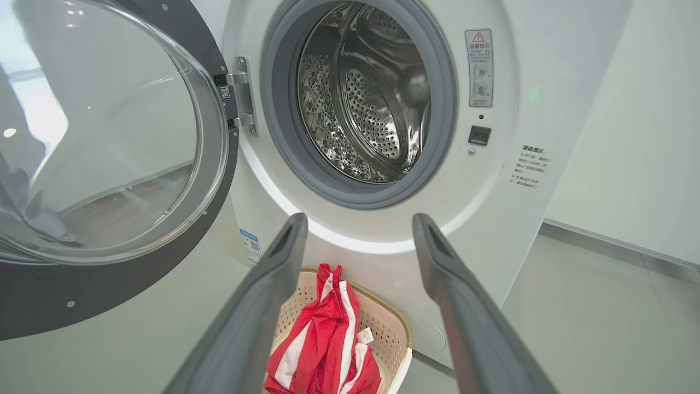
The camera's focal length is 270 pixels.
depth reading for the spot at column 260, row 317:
6.8 centimetres
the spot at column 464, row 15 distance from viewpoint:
27.1 centimetres
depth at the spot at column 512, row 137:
28.8 centimetres
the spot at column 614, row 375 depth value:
51.3 centimetres
